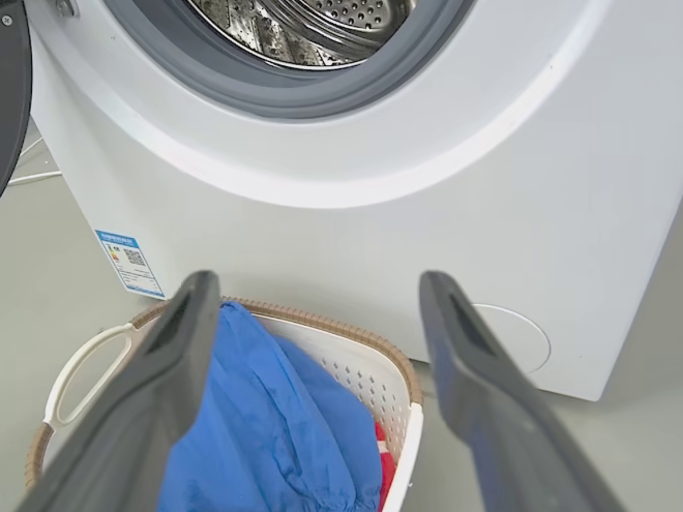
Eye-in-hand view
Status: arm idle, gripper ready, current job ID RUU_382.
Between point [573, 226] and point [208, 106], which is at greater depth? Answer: Point [208, 106].
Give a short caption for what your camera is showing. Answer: Laundry basket beside a washing machine
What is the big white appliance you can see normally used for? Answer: Washing clothes
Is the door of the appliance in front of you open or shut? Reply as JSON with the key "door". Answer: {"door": "open"}
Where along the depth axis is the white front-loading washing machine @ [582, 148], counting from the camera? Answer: 14.1 inches.
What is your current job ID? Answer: My current job ID is RUU_382.
